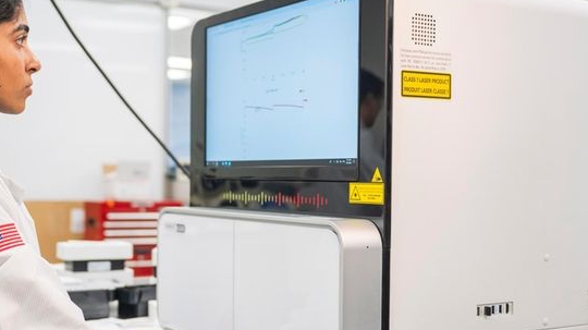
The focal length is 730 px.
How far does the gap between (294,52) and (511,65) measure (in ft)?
1.05

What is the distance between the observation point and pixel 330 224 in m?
0.95

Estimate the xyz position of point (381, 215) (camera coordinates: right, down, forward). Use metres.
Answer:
(0.12, 0.07, 0.97)

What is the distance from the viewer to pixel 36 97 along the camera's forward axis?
4.31m

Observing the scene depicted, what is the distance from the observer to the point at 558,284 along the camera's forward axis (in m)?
1.14

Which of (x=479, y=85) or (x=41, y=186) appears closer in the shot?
(x=479, y=85)

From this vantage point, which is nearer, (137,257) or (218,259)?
(218,259)

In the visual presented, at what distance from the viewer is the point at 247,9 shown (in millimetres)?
1235

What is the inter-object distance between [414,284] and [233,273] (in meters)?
0.29

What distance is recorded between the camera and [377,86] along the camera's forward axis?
0.98 m

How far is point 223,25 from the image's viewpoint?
1.30m

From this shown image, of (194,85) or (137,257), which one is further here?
(137,257)

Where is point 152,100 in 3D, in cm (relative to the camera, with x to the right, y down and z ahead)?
(-91, -41, 471)

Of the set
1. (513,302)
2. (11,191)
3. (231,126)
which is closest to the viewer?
(11,191)

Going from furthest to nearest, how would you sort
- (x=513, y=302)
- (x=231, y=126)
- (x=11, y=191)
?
1. (x=231, y=126)
2. (x=513, y=302)
3. (x=11, y=191)

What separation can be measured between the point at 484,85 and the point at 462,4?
0.39ft

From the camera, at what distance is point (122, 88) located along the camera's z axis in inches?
181

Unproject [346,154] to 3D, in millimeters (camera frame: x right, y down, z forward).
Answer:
(74, -15, 1043)

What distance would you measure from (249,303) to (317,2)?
0.46 meters

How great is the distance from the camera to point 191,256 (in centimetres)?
124

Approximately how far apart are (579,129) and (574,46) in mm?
129

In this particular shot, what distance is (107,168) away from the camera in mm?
4428

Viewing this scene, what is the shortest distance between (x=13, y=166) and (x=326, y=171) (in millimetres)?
3570
